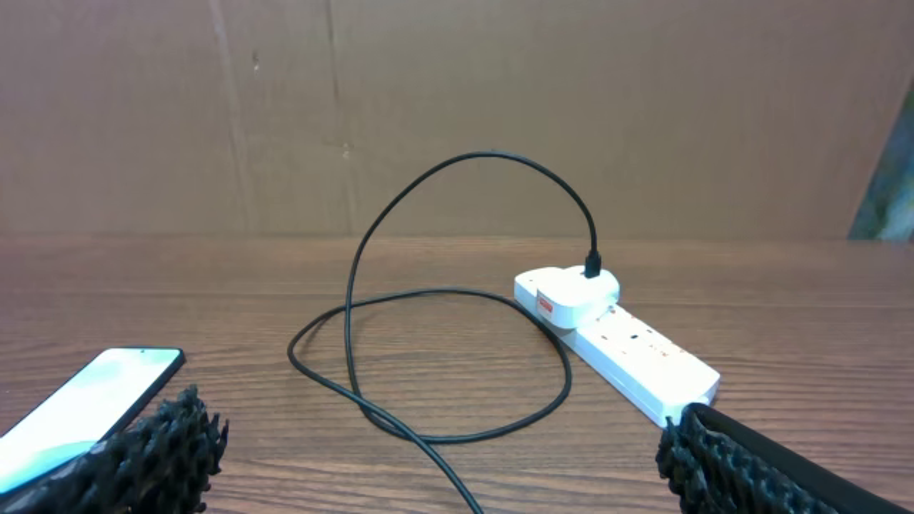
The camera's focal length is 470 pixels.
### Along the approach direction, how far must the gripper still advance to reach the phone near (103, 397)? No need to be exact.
Approx. 20 cm

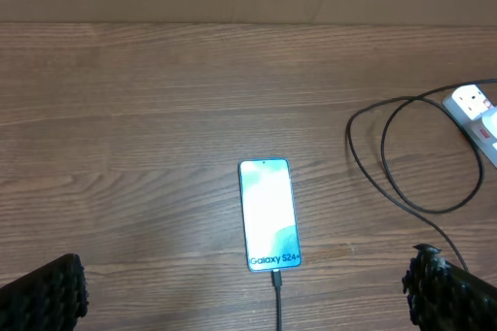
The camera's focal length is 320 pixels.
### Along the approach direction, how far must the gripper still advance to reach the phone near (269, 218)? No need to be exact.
Approx. 30 cm

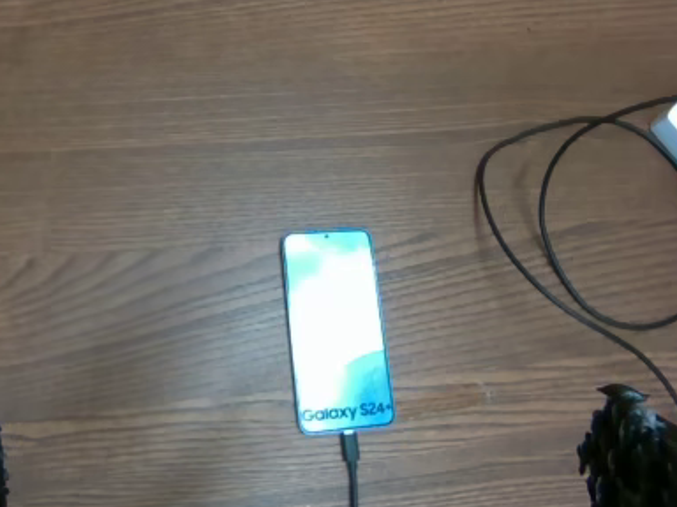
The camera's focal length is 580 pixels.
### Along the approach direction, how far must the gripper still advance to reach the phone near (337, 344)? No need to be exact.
Approx. 30 cm

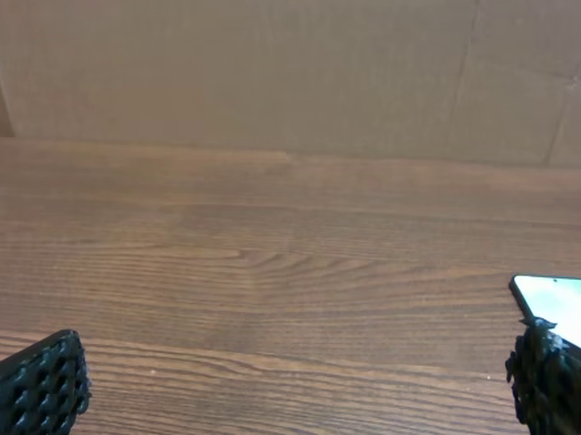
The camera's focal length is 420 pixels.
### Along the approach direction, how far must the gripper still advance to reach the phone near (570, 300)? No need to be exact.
Approx. 20 cm

